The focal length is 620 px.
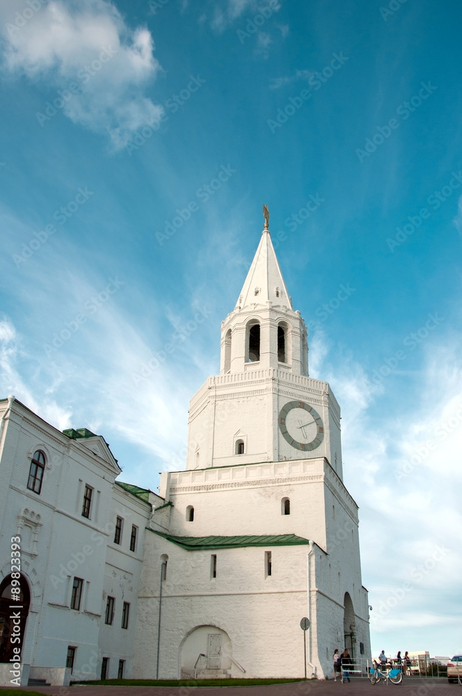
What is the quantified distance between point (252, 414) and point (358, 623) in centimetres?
1550

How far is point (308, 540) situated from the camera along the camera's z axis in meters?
34.4

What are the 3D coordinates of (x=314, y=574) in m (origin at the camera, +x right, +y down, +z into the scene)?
(4.46, 12.04, 32.91)

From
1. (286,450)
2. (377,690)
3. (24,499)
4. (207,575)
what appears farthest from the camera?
(286,450)

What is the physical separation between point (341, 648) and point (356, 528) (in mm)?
11665

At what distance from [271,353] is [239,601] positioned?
18.0 meters

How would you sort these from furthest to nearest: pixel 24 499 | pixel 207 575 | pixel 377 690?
1. pixel 207 575
2. pixel 24 499
3. pixel 377 690

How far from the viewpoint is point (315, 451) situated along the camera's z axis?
42.4m

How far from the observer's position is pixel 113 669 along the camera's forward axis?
32.3 meters

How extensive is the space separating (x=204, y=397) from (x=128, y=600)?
15474 millimetres

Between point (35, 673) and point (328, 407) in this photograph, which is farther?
point (328, 407)

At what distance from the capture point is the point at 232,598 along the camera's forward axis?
1336 inches

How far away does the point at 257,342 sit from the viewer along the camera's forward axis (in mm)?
49531

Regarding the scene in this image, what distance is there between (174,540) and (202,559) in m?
2.47

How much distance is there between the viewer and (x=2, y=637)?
82.4 feet

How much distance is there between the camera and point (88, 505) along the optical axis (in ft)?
105

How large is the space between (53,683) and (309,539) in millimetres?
16341

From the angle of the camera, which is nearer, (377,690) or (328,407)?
(377,690)

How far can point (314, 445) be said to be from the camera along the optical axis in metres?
42.5

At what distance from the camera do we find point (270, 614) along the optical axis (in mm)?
32750

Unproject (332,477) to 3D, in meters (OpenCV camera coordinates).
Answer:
(6.54, 8.34, 39.97)

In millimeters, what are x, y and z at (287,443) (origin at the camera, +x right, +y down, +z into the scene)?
(3787, 6422, 41844)

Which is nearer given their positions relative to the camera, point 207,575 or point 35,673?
point 35,673
